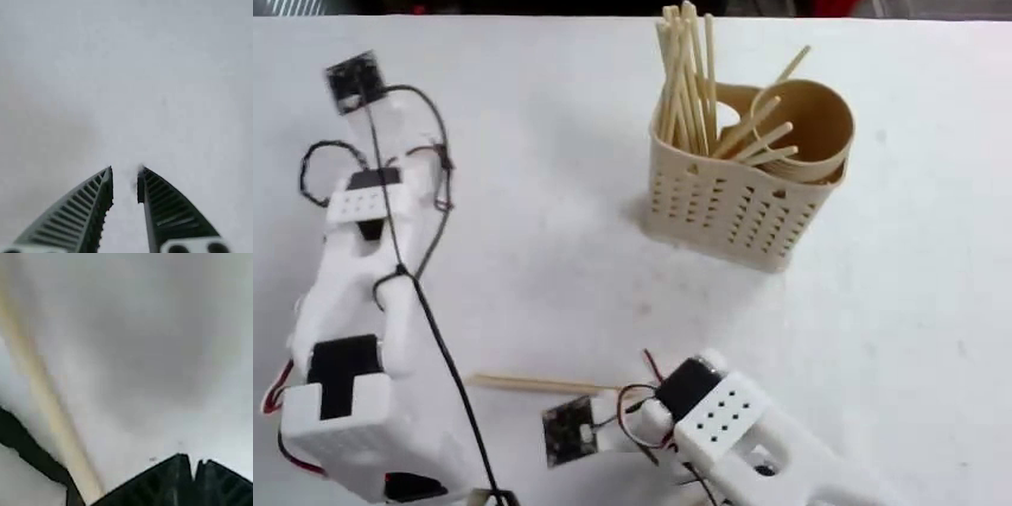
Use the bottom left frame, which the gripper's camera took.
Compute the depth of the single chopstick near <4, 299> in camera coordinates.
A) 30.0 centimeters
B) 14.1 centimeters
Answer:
B
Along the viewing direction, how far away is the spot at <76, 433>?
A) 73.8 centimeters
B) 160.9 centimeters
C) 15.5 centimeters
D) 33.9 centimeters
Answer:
C
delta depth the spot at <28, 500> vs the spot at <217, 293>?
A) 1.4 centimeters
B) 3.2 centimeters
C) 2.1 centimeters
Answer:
B
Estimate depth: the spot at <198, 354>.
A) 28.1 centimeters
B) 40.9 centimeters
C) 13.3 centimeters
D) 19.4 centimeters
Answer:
C
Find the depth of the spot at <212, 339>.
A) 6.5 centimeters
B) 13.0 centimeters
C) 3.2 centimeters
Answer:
B
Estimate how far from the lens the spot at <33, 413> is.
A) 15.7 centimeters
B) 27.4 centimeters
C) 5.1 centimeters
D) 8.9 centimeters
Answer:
A
